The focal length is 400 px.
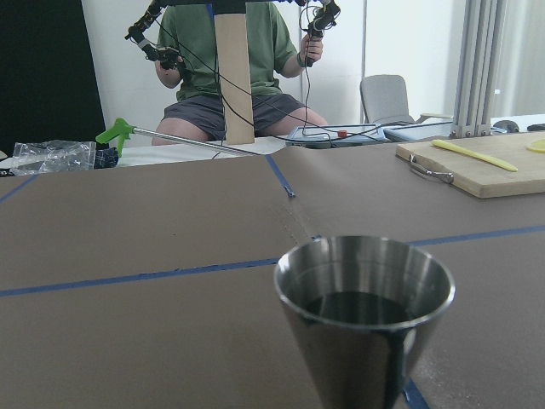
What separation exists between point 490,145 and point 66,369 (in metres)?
0.653

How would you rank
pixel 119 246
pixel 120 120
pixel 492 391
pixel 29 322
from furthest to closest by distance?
1. pixel 120 120
2. pixel 119 246
3. pixel 29 322
4. pixel 492 391

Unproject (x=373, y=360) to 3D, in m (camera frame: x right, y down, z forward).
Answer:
(0.025, 0.038, 0.098)

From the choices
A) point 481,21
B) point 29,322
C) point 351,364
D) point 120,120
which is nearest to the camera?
point 351,364

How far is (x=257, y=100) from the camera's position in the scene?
5.337 feet

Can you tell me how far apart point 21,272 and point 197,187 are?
0.839ft

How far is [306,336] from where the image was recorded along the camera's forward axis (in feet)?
0.340

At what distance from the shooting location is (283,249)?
1.241 feet

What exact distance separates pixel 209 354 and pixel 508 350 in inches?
7.24

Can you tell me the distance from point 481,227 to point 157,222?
347 millimetres

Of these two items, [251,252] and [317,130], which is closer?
[251,252]

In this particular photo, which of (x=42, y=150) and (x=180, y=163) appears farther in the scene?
(x=42, y=150)

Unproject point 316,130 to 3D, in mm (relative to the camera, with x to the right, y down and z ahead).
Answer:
(142, -249, 1298)

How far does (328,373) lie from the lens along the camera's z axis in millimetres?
108

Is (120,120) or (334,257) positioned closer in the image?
(334,257)

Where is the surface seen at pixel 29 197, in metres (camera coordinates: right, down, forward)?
(-0.352, -0.014, 0.571)

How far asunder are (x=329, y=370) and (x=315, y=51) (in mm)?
1502

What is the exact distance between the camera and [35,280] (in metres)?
0.350

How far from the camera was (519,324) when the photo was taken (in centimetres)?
26.0

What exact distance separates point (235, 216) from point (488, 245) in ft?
0.861

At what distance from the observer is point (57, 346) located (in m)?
0.266

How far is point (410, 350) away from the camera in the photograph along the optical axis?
99 mm

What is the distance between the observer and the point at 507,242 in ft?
1.200
